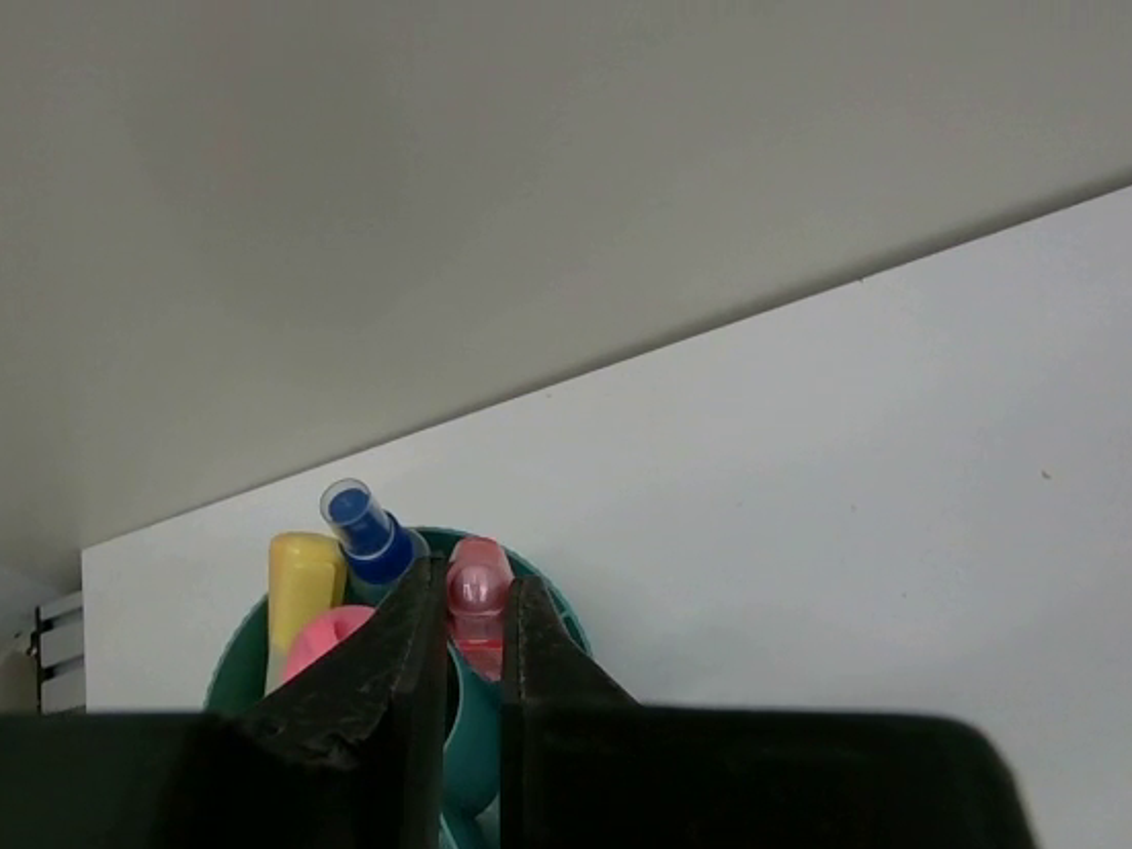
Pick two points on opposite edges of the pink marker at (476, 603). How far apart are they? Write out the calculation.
Actual span ≈ 2.2 cm
Edges: (469, 660), (486, 538)
Span in the image = sqrt((486 - 469)^2 + (660 - 538)^2) = 123 px
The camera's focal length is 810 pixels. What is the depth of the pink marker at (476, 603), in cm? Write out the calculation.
Depth = focal length * actual span / span in the image = 810 * 2.2 / 123 = 14.5 cm
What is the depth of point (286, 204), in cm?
31.0
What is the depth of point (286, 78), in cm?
26.9
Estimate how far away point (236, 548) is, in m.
0.44
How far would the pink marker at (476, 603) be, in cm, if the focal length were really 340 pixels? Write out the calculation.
Depth = focal length * actual span / span in the image = 340 * 2.2 / 123 = 6.1 cm
